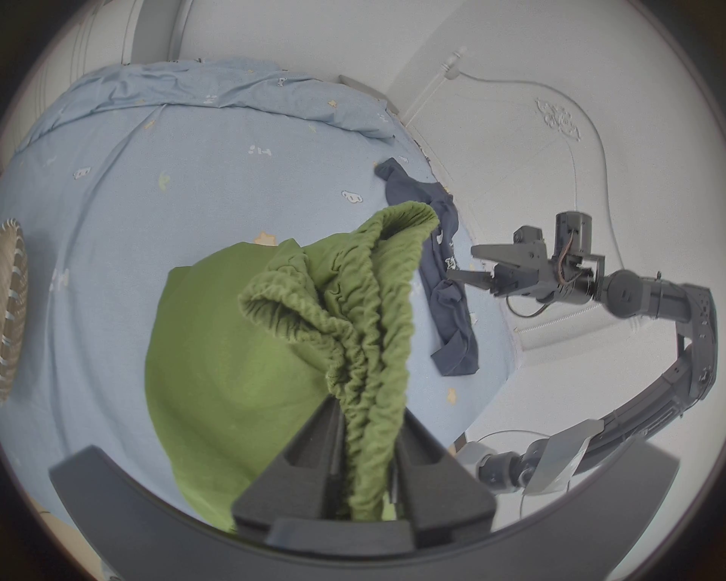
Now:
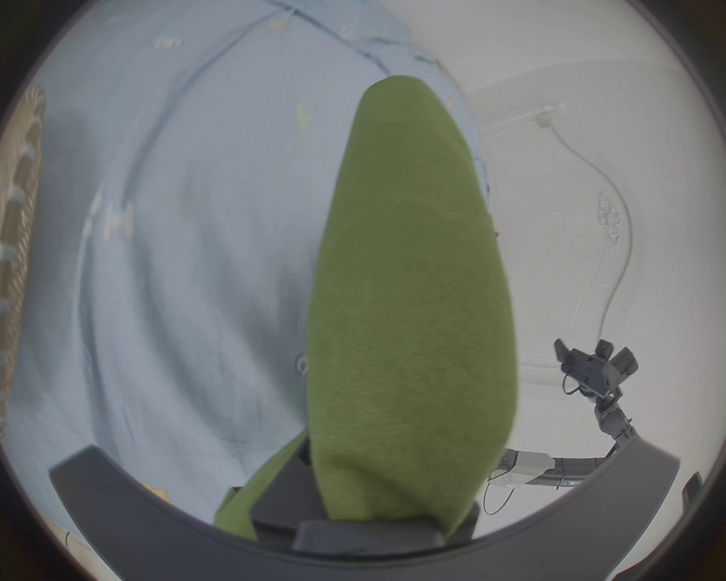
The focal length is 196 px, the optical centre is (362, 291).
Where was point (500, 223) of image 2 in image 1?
[456, 185]
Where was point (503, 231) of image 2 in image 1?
[462, 191]
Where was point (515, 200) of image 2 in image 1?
[460, 156]
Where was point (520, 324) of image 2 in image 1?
hidden
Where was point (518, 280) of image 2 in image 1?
[499, 231]
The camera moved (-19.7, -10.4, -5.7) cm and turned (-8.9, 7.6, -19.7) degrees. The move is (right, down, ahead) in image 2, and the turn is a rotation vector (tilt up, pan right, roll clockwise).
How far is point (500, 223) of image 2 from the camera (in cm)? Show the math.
Same point in image 1: (456, 185)
Lens distortion: too large to triangulate
Depth ~ 80.5 cm
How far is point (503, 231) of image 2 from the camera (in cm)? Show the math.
Same point in image 1: (462, 191)
Lens distortion: too large to triangulate
Depth ~ 79.5 cm
